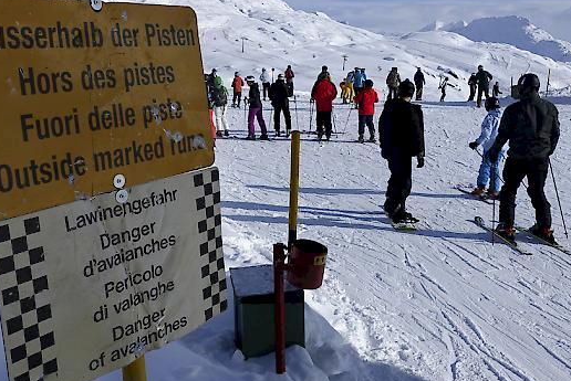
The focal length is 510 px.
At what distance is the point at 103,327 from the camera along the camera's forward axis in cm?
178

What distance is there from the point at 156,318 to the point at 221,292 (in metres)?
0.37

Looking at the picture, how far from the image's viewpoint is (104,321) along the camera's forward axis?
178 centimetres

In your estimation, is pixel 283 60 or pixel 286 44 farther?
pixel 286 44

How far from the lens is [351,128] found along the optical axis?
53.8 feet

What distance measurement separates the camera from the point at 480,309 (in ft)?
16.3

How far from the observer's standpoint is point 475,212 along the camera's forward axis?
25.8 feet

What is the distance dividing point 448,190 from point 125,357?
8.03 meters

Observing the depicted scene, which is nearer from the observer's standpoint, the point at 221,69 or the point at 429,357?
the point at 429,357

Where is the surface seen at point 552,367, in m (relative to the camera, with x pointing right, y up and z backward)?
(2.10, -1.39, -4.14)

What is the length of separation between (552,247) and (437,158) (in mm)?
5405

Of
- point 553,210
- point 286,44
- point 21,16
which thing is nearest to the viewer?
point 21,16

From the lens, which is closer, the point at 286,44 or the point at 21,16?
the point at 21,16

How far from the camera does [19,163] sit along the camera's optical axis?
59.2 inches

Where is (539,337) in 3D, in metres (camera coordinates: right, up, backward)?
(2.18, -1.27, -4.53)

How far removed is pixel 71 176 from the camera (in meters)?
1.64

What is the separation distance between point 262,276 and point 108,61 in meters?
2.30

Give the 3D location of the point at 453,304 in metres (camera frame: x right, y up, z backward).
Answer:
(1.62, -1.11, -5.06)

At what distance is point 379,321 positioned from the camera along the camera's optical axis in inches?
182

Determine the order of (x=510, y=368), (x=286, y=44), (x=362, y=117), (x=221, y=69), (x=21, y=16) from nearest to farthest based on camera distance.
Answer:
(x=21, y=16) → (x=510, y=368) → (x=362, y=117) → (x=221, y=69) → (x=286, y=44)

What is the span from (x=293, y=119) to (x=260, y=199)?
10.6 m

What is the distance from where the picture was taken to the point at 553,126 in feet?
20.5

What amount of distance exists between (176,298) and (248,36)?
66946mm
